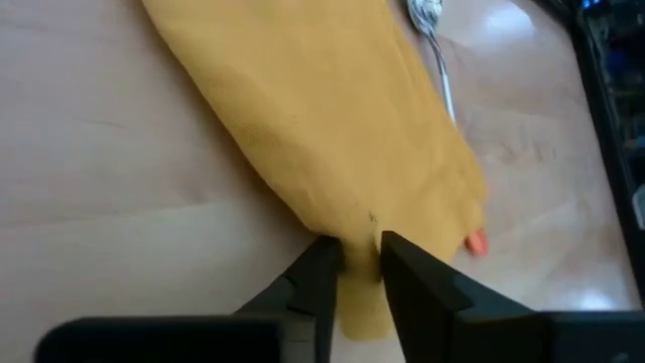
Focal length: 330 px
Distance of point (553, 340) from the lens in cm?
About 3.5 cm.
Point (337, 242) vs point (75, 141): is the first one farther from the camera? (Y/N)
Y.
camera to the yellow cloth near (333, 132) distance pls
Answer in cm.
About 11.6 cm.
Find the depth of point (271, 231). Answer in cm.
About 9.4 cm.
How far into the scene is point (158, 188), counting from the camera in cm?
About 7.7 cm.
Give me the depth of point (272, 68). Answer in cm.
About 10.3 cm.
